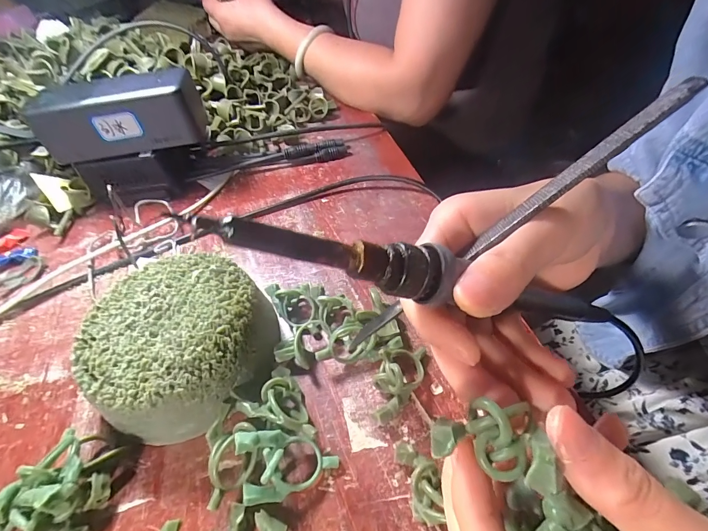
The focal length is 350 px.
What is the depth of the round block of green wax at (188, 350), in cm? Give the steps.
Endpoints: (101, 416), (245, 272)
Actual span ~ 12.3 cm
Apparent span = sqrt((245 - 101)**2 + (416 - 272)**2) = 204 px
Distance from the camera = focal length * actual span / apparent span = 350 * 12.3 / 204 = 21.1 cm
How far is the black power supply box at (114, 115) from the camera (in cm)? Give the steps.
Endpoints: (30, 128), (202, 101)
Actual span ~ 15.4 cm
Apparent span = sqrt((202 - 30)**2 + (128 - 101)**2) = 174 px
Distance from the camera = focal length * actual span / apparent span = 350 * 15.4 / 174 = 31.0 cm
